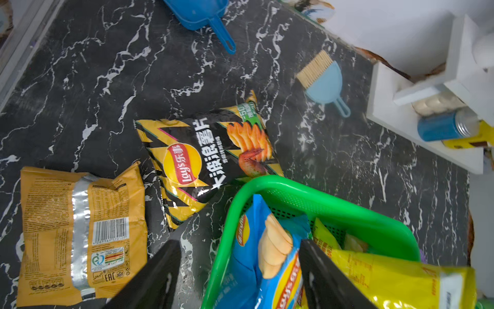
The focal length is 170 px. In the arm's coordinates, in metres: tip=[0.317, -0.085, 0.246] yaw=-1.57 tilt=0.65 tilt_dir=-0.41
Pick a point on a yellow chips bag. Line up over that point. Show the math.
Yellow chips bag: pixel (85, 229)
Spot straight below the gripper: (207, 201)
Gap right in the picture ≈ -0.165 m
Gap up in the picture ≈ -0.033 m
Picture right, in the arm's axes = (cos(yaw), sin(yaw)) = (cos(-1.57), sin(-1.57)) = (0.001, -1.000)
Picture up, in the arm's axes = (-sin(yaw), cos(yaw)) = (1.000, 0.001)
Move = gap right × picture right + gap up × picture up = -0.165 × (0.001, -1.000) + (-0.033) × (1.000, 0.001) = (-0.033, 0.165) m
Goal = tip + move = (0.317, -0.085) + (-0.033, 0.165) = (0.284, 0.080) m
Length of the move = √((-0.033)² + 0.165²) = 0.168 m
Lined up already (within 0.02 m)? 0.168 ≥ 0.02, so no
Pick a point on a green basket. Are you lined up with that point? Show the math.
Green basket: pixel (290, 198)
Spot straight below the gripper: (207, 201)
Gap right in the picture ≈ 0.142 m
Gap up in the picture ≈ -0.002 m
Picture right, in the arm's axes = (cos(yaw), sin(yaw)) = (cos(-1.57), sin(-1.57)) = (0.001, -1.000)
Picture up, in the arm's axes = (-sin(yaw), cos(yaw)) = (1.000, 0.001)
Move = gap right × picture right + gap up × picture up = 0.142 × (0.001, -1.000) + (-0.002) × (1.000, 0.001) = (-0.002, -0.142) m
Goal = tip + move = (0.317, -0.085) + (-0.002, -0.142) = (0.315, -0.227) m
Length of the move = √((-0.002)² + (-0.142)²) = 0.142 m
Lined up (within 0.02 m)? 0.142 ≥ 0.02, so no
